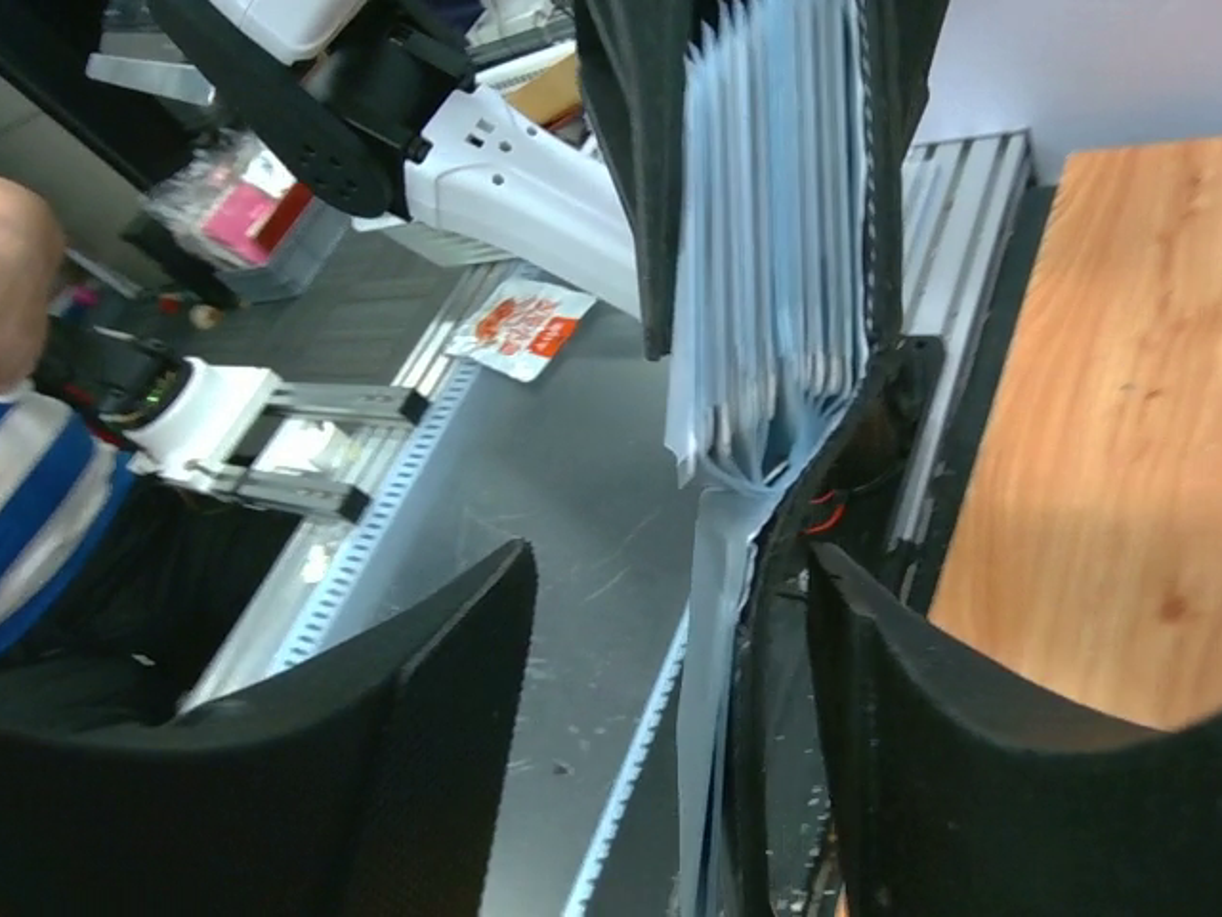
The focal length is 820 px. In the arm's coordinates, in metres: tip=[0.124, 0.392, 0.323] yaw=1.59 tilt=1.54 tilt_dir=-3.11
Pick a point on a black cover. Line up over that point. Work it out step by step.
Black cover: at (304, 803)
Where the gripper would land: (962, 885)
Offset right in the image ≈ 0.010 m (measured in the arm's xy plane; from this camera angle, the point appears left of the landing spot)
Offset up in the image ≈ -0.062 m (measured in the arm's xy plane; from this camera angle, the point appears above the landing spot)
Image right, in the arm's axes = (cos(yaw), sin(yaw)) = (cos(1.59), sin(1.59)) = (-0.019, 1.000)
Image up, in the arm's axes = (-sin(yaw), cos(yaw)) = (-1.000, -0.019)
Move = offset right × image right + offset up × image up = 0.010 × (-0.019, 1.000) + (-0.062) × (-1.000, -0.019) = (0.062, 0.011) m
New position = tip + move = (0.124, 0.392) + (0.062, 0.011) = (0.186, 0.403) m
Length of the move = √(0.062² + 0.011²) = 0.063 m
Lined up before moving (within 0.02 m)? 0.063 ≥ 0.02, so no
